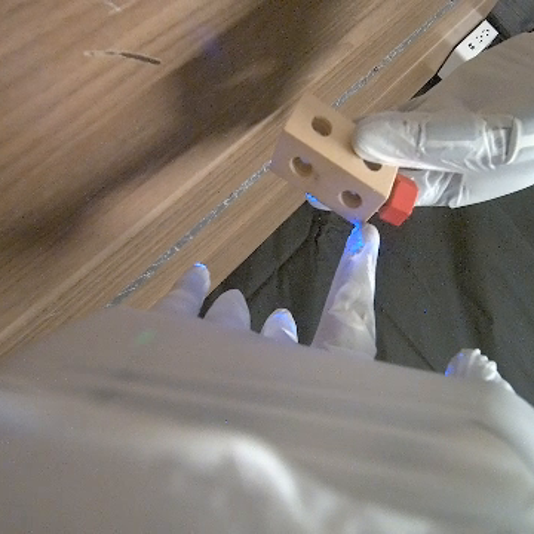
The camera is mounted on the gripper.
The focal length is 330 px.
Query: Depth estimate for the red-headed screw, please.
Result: 16.8 cm from the camera.
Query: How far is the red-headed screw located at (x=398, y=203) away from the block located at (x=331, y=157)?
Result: Estimated: 4.1 cm.
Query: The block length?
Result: around 5.7 cm
